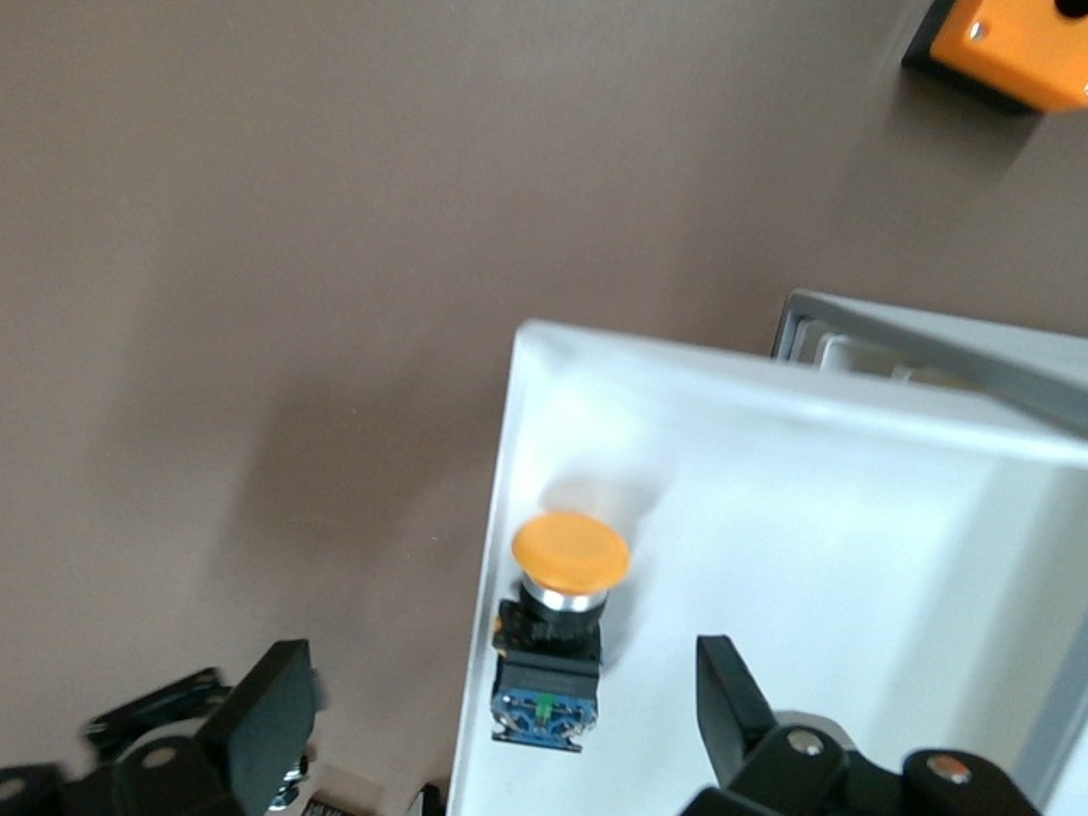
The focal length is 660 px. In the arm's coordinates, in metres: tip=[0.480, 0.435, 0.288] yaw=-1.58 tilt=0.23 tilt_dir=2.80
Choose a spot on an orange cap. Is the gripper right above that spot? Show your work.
Orange cap: at (572, 553)
Spot straight below the gripper: (521, 558)
Offset right in the picture ≈ 0.015 m
Offset up in the picture ≈ 0.000 m
Picture right, in the arm's axes = (cos(yaw), sin(yaw)) = (cos(-1.58), sin(-1.58)) = (-0.009, -1.000)
Picture up, in the arm's axes = (-sin(yaw), cos(yaw)) = (1.000, -0.009)
Move = offset right × picture right + offset up × picture up = 0.015 × (-0.009, -1.000) + 0.000 × (1.000, -0.009) = (0.000, -0.015) m
Goal = tip + move = (0.480, 0.435) + (0.000, -0.015) = (0.480, 0.420) m
Distance to move = √(0.000² + (-0.015)²) = 0.015 m
Lined up (within 0.02 m)? 0.015 < 0.02, so yes
